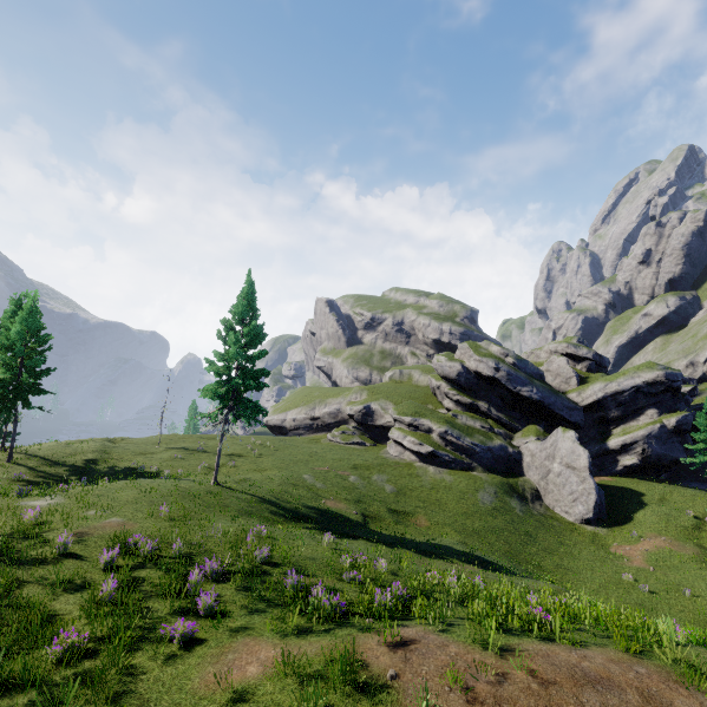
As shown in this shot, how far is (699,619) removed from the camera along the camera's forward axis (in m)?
23.1

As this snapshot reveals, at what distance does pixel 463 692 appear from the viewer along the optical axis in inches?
312

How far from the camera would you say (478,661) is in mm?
8815

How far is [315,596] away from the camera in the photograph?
11855mm

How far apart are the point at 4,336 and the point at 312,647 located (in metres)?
33.0

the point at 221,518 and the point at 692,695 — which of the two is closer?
the point at 692,695

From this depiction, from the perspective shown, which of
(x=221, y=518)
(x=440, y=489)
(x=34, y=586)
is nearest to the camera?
(x=34, y=586)

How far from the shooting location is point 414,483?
37.7 meters

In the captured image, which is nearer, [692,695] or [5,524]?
[692,695]

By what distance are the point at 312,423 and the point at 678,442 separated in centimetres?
4563

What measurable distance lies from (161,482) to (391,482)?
70.9 feet

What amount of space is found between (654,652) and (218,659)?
10.9 metres

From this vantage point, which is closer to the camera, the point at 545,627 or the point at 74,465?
the point at 545,627

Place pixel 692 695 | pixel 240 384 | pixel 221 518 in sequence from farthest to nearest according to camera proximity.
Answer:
pixel 240 384
pixel 221 518
pixel 692 695

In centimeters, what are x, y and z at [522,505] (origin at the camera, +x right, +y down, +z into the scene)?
(1653, 1504, 3737)

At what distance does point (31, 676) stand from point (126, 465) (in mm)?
28386

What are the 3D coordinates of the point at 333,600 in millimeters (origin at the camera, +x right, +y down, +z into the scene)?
(-616, 7501, 11544)

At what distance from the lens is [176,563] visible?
13.7 meters

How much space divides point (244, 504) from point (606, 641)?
757 inches

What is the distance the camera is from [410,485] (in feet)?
122

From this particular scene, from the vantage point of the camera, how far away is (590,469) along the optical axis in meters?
37.6

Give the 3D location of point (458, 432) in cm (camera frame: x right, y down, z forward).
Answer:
(1197, 915, 4336)

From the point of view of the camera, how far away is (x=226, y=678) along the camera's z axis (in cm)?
796
